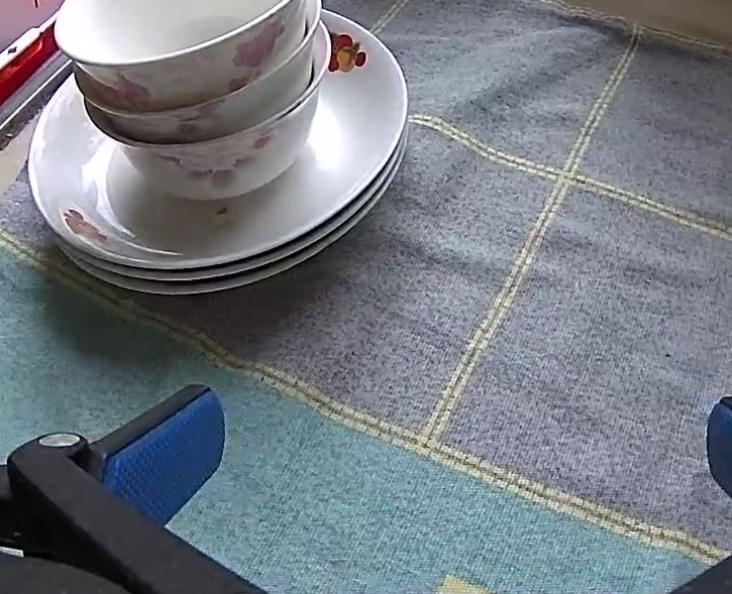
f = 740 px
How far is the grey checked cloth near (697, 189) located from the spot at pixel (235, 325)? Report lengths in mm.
The 3D distance between the grey checked cloth near (697, 189) and the spot at pixel (235, 325) comes to 231 millimetres.
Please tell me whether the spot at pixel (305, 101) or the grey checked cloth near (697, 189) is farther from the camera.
Of the spot at pixel (305, 101) and the grey checked cloth near (697, 189), the one sitting further away is the grey checked cloth near (697, 189).
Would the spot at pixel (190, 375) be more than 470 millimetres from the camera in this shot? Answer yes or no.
No
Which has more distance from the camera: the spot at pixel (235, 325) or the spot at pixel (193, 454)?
Out of the spot at pixel (193, 454) and the spot at pixel (235, 325), the one further from the camera is the spot at pixel (235, 325).
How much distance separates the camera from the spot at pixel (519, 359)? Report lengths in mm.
The spot at pixel (519, 359) lies at roughly 302 millimetres from the camera.
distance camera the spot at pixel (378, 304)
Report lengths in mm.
From the lens, the spot at pixel (378, 304) is about 320 millimetres away.
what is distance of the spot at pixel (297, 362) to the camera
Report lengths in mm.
The spot at pixel (297, 362) sits 305 millimetres from the camera.
